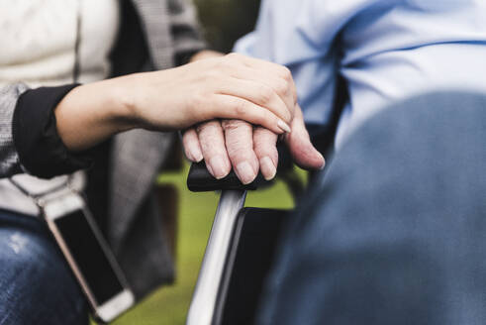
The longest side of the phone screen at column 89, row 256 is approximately 100 millimetres.
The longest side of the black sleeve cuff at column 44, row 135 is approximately 81 millimetres.
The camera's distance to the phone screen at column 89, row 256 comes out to 744 millimetres.
